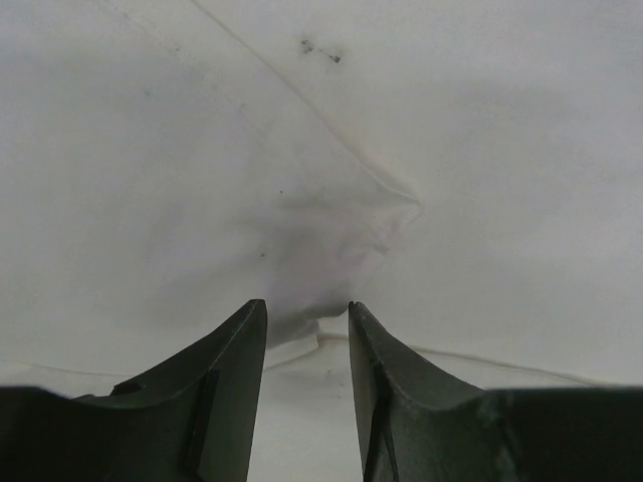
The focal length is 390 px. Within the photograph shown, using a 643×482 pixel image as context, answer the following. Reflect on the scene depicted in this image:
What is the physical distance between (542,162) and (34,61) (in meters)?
0.19

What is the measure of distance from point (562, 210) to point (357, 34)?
0.359ft

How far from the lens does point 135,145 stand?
14.6 centimetres

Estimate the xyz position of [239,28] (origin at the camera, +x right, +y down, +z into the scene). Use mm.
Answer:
(-31, -75, 134)

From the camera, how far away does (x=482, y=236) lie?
0.17 metres

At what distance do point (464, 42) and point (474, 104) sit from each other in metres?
0.02

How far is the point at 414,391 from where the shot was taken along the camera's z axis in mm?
69

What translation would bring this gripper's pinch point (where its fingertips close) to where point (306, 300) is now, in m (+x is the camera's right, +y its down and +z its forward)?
(-0.001, 0.000, 0.024)

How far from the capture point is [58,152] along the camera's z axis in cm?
14.6

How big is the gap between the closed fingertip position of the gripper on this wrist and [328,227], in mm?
35

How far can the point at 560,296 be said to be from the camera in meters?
0.18

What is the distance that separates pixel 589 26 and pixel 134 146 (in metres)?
0.17

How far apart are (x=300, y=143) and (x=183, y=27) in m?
0.06

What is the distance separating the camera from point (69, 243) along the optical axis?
159 mm

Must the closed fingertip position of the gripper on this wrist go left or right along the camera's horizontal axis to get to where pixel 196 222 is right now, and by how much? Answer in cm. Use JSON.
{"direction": "left", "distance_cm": 4.5}

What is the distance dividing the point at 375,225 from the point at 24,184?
0.453 ft

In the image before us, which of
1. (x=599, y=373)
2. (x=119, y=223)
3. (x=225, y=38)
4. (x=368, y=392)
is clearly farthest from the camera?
(x=599, y=373)

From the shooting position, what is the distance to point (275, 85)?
0.463ft

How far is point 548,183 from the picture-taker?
158 mm

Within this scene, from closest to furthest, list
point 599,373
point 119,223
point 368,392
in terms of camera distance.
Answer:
point 368,392
point 119,223
point 599,373

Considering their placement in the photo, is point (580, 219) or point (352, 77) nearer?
point (352, 77)

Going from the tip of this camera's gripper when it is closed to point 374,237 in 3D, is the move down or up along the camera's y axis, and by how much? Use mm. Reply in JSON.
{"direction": "up", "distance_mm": 27}

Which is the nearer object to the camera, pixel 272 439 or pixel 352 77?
pixel 352 77

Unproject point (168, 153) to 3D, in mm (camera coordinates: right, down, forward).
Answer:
(-60, -34, 147)

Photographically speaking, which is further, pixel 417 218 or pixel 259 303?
pixel 417 218

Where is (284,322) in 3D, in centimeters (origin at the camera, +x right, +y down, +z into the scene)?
(-1.9, 3.5, 17.6)

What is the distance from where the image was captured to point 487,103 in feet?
0.48
